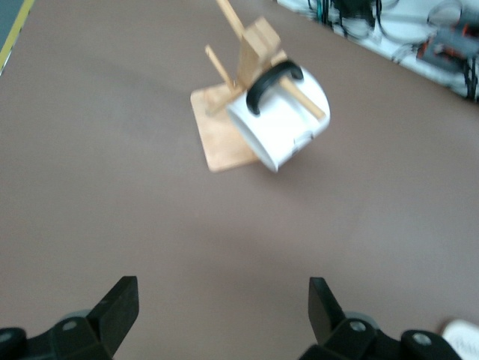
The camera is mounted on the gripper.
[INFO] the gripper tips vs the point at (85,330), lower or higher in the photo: higher
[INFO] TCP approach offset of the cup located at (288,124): 15 centimeters
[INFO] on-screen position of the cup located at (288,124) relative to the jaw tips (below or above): above
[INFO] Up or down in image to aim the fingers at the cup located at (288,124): up
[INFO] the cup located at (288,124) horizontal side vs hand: right
